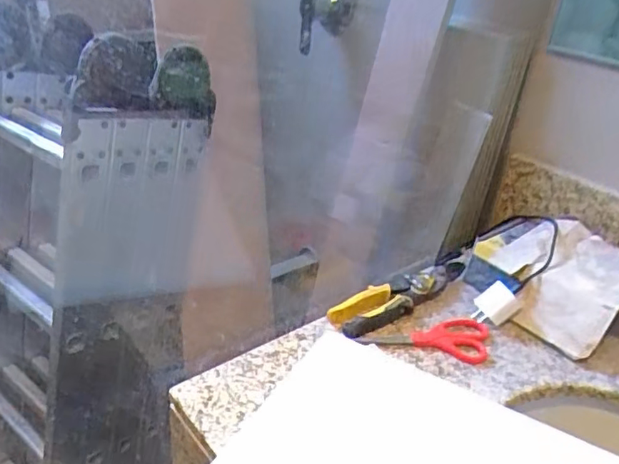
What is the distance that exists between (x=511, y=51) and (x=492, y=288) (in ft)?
1.106

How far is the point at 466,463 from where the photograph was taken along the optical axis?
1.852 ft

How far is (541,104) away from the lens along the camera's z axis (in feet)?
2.813

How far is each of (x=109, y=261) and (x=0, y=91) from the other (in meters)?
0.382

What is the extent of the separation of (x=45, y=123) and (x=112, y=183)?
0.232 meters

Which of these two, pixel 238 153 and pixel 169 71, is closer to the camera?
pixel 169 71

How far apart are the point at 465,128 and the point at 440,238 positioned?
0.174 meters

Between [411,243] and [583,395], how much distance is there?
1.111ft

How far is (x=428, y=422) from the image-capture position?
0.581 metres

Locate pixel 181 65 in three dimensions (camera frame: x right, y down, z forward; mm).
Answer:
(-200, -260, 860)

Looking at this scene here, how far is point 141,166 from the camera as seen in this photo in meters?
0.856

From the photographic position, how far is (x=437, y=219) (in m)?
0.900

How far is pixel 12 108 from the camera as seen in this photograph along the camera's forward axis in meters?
0.982

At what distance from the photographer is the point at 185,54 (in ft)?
2.734

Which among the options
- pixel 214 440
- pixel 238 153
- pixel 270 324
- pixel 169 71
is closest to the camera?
pixel 214 440

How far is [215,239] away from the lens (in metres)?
0.931

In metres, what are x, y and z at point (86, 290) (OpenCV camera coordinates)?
(-0.382, 0.100, 0.939)

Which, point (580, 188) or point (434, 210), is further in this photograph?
point (434, 210)

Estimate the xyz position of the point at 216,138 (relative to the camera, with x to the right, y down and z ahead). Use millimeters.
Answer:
(-213, -215, 1268)

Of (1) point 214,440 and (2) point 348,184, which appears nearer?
(1) point 214,440

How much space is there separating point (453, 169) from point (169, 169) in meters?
0.449

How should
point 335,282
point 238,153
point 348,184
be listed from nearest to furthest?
point 335,282
point 348,184
point 238,153

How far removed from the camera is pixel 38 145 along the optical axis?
0.878m
